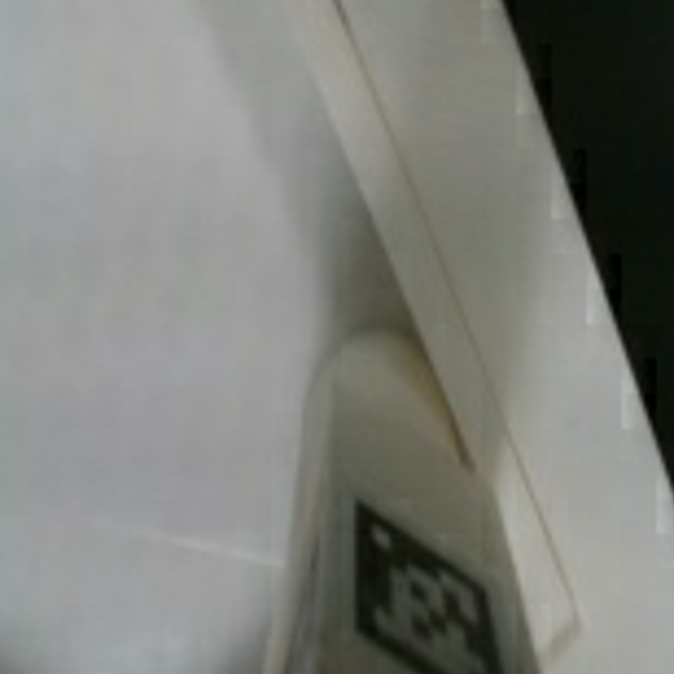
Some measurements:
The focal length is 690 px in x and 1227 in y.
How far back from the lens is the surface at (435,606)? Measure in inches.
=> roughly 3.4in
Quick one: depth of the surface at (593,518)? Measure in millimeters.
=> roughly 121mm
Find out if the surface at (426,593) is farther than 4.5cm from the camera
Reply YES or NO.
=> YES
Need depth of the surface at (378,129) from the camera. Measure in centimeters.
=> roughly 11.0cm
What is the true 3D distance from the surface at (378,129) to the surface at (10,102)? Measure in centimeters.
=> roughly 7.3cm
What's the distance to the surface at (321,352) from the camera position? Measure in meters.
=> roughly 0.143m
